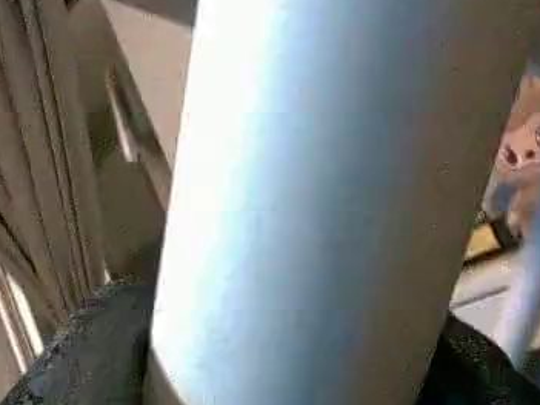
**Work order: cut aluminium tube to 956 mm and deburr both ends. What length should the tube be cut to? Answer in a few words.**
956 mm

**Tell me how far into the scene the spot at pixel [322, 199] sits, measured from the camera.**
Around 6.8 centimeters.

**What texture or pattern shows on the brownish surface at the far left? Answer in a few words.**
Long folds or ridges

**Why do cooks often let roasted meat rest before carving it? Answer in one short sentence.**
Resting helps the meat keep more of its juices when it is cut.

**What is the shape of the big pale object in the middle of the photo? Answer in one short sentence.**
It looks like a smooth, rounded cylinder.

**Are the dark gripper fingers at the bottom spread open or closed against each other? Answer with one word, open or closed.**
Open

